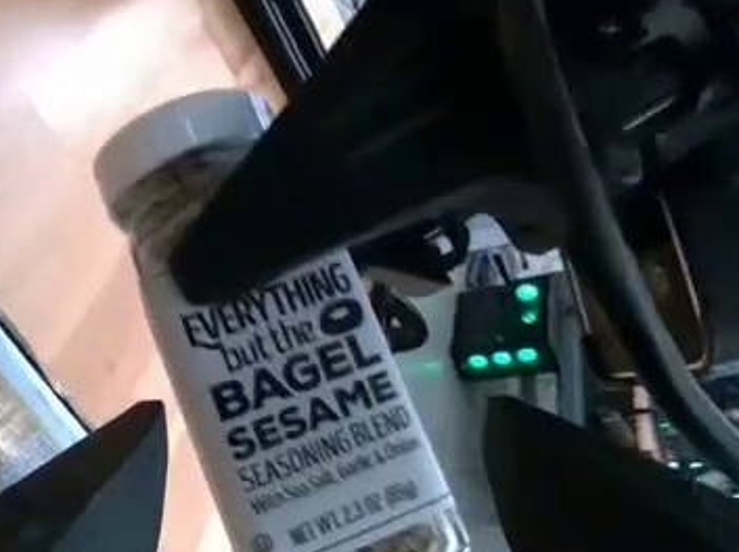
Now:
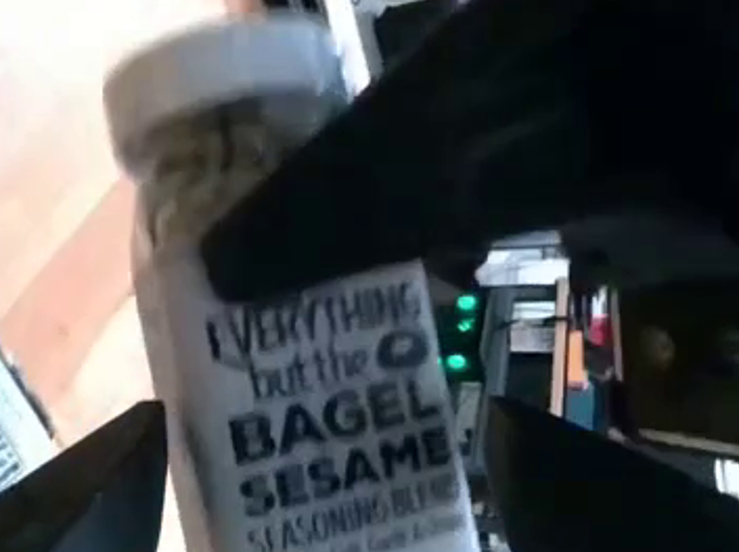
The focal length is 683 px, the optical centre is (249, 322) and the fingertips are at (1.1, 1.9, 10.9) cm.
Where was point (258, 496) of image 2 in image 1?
[242, 443]
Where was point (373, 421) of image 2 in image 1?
[325, 374]
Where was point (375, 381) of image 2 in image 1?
[322, 343]
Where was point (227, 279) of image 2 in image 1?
[190, 284]
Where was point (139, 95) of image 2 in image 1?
[118, 166]
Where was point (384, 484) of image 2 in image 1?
[343, 421]
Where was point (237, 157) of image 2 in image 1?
[191, 198]
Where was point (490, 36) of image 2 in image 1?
[359, 68]
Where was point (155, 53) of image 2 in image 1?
[126, 132]
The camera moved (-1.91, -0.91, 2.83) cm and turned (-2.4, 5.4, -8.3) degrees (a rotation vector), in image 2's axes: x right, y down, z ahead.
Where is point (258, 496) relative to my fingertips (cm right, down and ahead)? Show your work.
In image 1: (242, 443)
Lens distortion: small
Without the rotation = (242, 443) rotated by (2.4, -5.4, 8.3) degrees = (162, 408)
Disparity in x = 162 − 258 = -96 px
Pixels from centre = 162 − 249 = -87 px
Depth = (focal length × move right − pixels from centre × move ahead) / disparity = (683 × (-1.91) − (-87) × 2.83) / (-96) = (-1304.53 − (-246.21)) / (-96) = -1058.32 / (-96) = 11.0 cm
Right of the camera = (x − centre x) × depth / focal length = (258 − 249) × 11.0 / 683 = 0.1 cm
Down from the camera = (y − centre y) × depth / focal length = (496 − 322) × 11.0 / 683 = 2.8 cm
Offset = (right, down, depth) − fingertips = (0.1, 2.8, 11.0) − (1.1, 1.9, 10.9) = (-1.0, 0.9, 0.1) cm
Between the fingers? yes
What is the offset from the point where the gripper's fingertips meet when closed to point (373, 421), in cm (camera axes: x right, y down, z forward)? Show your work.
In image 1: (325, 374)
Lens distortion: small
Without the rotation = (325, 374) rotated by (2.4, -5.4, 8.3) degrees = (254, 351)
Disparity in x = 254 − 373 = -119 px
Pixels from centre = 254 − 249 = 5 px
Depth = (focal length × move right − pixels from centre × move ahead) / disparity = (683 × (-1.91) − 5 × 2.83) / (-119) = (-1304.53 − 14.15) / (-119) = -1318.68 / (-119) = 11.1 cm
Right of the camera = (x − centre x) × depth / focal length = (373 − 249) × 11.1 / 683 = 2.0 cm
Down from the camera = (y − centre y) × depth / focal length = (421 − 322) × 11.1 / 683 = 1.6 cm
Offset = (right, down, depth) − fingertips = (2.0, 1.6, 11.1) − (1.1, 1.9, 10.9) = (0.9, -0.3, 0.2) cm
Between the fingers? yes
